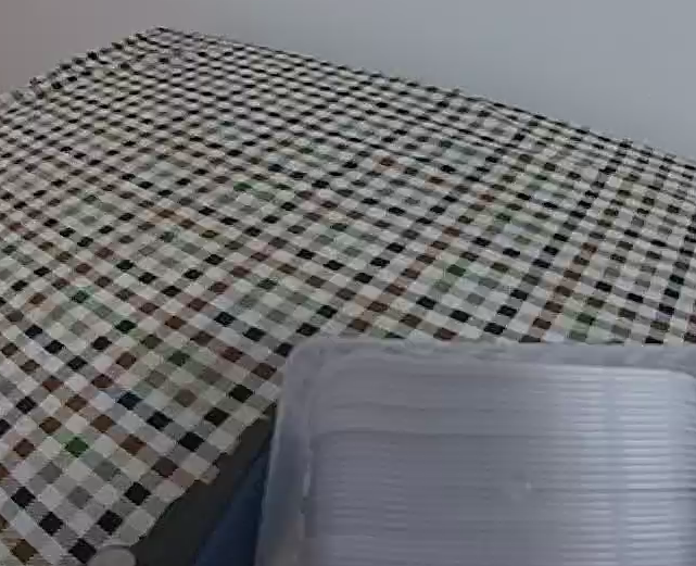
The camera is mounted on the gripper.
> What's the depth to the spot at pixel <271, 271> (inches)? Format: JSON
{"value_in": 10.0}
> Quick one: the spot at pixel <378, 483> nearer the lens than the spot at pixel <142, 286>? Format: JSON
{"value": true}
> Depth-wise, how much farther is the spot at pixel <656, 139> than the spot at pixel <430, 278> (inches)? Format: JSON
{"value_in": 4.1}
> At what distance from the camera does the spot at pixel <426, 77> appear (inches)? Format: JSON
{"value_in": 16.3}
